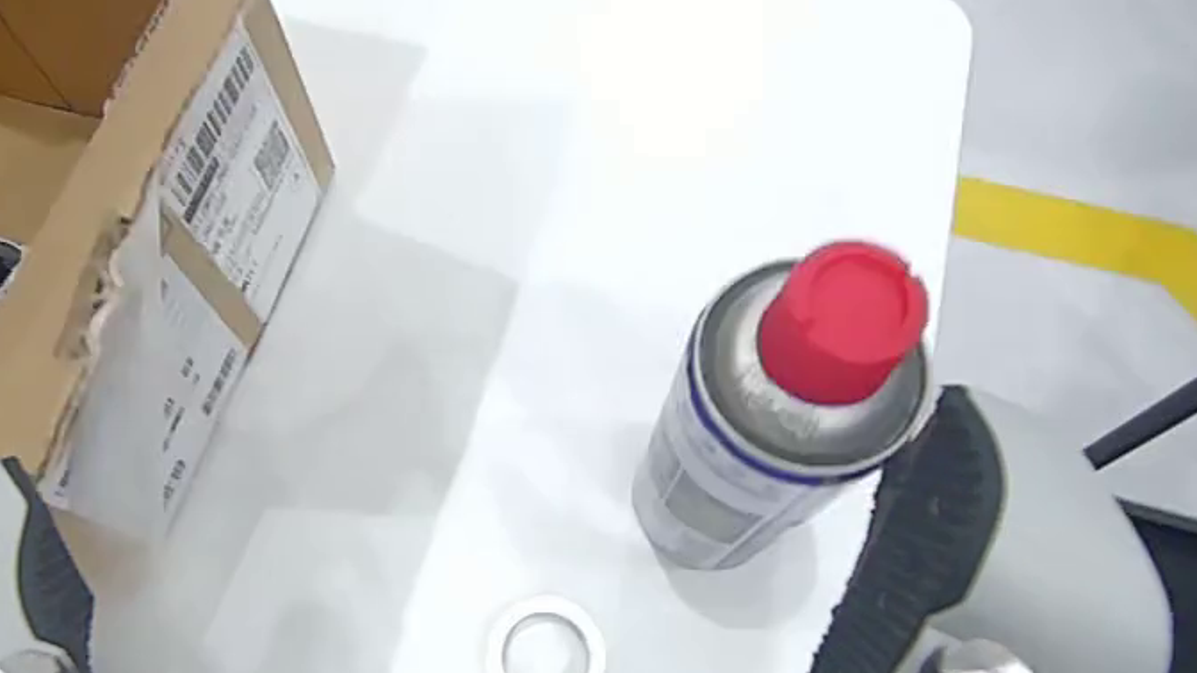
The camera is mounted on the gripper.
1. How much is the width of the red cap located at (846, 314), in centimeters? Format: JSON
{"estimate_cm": 4.0}
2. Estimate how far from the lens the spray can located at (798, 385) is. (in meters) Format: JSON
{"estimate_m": 0.205}
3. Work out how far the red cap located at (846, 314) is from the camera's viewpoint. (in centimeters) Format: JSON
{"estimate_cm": 18.9}
